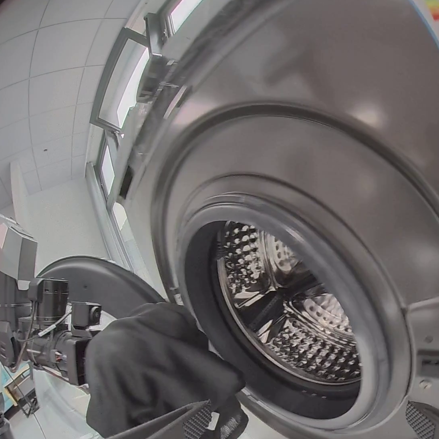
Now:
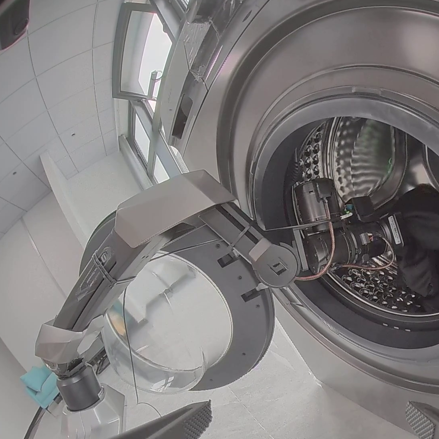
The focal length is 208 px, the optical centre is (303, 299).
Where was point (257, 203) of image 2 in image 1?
[181, 276]
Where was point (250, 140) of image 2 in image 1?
[176, 221]
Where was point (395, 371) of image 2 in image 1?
[312, 437]
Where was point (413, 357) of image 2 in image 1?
[321, 426]
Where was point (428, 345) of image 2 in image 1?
[332, 416]
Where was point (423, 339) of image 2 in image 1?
[331, 409]
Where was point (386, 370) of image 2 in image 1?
[304, 435]
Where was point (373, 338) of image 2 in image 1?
[289, 406]
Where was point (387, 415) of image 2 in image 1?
out of view
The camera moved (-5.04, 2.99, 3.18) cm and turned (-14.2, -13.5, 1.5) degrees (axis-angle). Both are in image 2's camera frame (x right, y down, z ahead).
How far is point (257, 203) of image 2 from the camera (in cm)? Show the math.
In image 1: (181, 276)
Lens distortion: too large to triangulate
Depth by eye ~ 26.6 cm
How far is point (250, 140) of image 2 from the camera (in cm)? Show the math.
In image 1: (176, 221)
Lens distortion: too large to triangulate
Depth by eye ~ 20.1 cm
